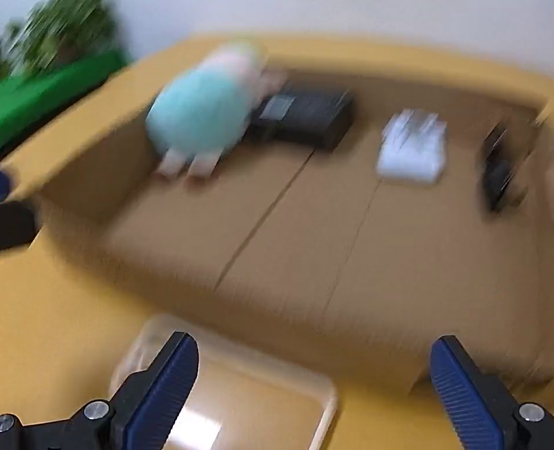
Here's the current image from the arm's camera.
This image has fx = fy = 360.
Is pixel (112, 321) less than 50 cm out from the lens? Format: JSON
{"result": true}
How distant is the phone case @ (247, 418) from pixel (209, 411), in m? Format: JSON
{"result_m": 0.03}
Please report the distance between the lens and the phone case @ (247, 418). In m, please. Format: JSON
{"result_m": 0.21}
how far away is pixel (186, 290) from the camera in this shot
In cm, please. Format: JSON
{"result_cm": 21}
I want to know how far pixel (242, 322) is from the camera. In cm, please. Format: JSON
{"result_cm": 20}
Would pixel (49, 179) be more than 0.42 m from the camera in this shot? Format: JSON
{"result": false}
